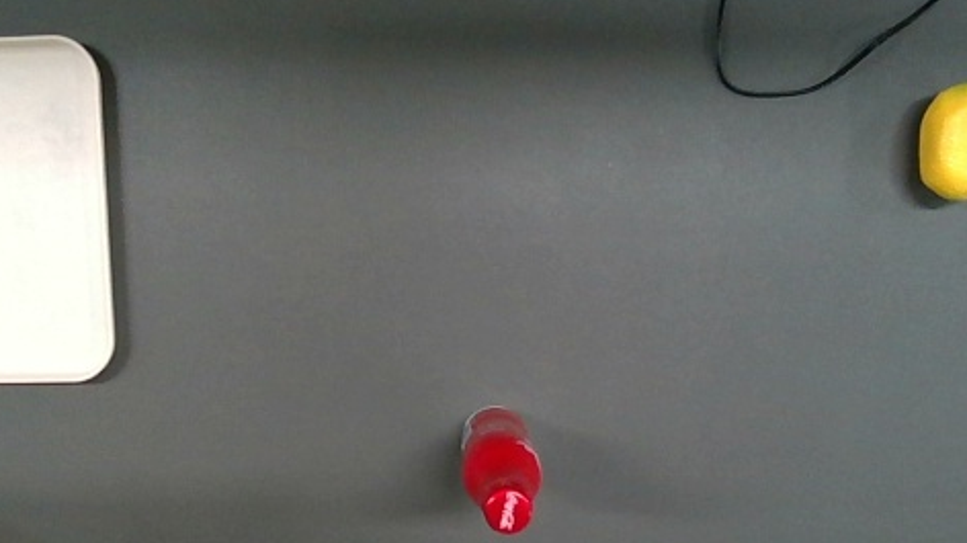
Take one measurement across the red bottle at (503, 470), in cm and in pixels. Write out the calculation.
True span ≈ 5.1 cm
Edges: (461, 470), (541, 470)
Span in pixels = 541 - 461 = 80 px
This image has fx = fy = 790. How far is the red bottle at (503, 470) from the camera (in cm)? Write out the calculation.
Depth = focal length * true span / span in pixels = 790 * 5.1 / 80 = 50.4 cm
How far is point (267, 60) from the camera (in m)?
0.60
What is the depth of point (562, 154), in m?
0.60
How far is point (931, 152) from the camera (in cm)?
56.1
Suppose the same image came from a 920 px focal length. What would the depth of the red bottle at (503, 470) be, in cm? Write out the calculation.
Depth = focal length * true span / span in pixels = 920 * 5.1 / 80 = 58.6 cm
